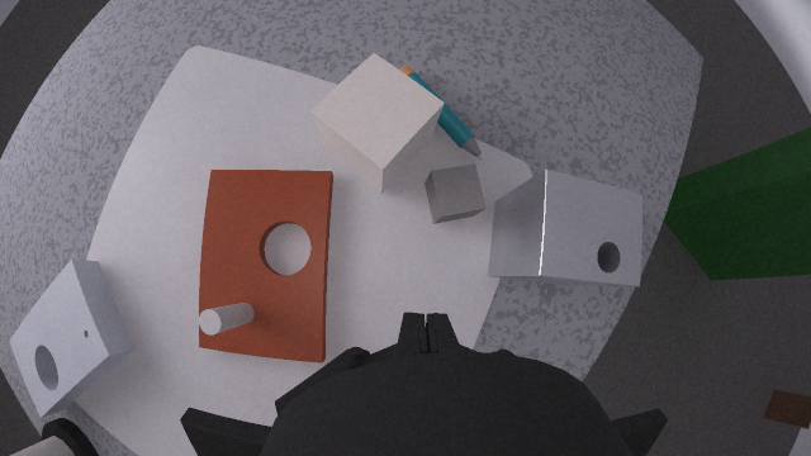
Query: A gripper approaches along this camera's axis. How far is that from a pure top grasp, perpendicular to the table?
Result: 9 deg
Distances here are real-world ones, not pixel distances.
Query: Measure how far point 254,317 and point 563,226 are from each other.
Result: 7.5 inches
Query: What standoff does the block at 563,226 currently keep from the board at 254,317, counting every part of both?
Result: 4.3 inches
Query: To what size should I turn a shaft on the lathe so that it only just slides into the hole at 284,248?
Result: 1.4 inches
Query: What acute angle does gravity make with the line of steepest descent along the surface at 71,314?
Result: 90 deg
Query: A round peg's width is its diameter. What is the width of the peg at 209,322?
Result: 0.5 inches
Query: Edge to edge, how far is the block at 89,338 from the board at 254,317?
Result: 2.8 inches
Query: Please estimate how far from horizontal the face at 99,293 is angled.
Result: 90 deg
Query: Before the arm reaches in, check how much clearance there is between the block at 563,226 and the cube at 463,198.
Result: 0.6 inches
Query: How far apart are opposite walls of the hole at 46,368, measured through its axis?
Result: 1.6 inches
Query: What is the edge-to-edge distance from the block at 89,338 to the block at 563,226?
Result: 10.9 inches
